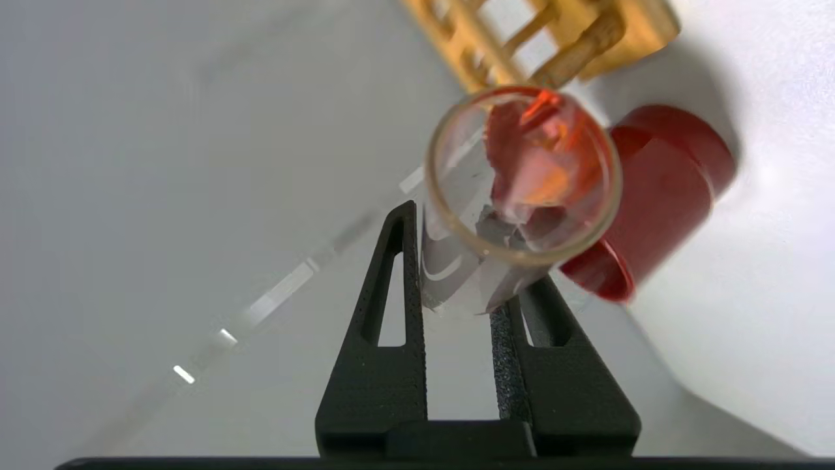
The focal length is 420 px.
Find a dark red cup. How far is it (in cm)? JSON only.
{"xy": [658, 196], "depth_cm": 20.8}
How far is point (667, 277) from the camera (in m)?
0.356
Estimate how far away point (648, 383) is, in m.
0.490
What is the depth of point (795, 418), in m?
0.346
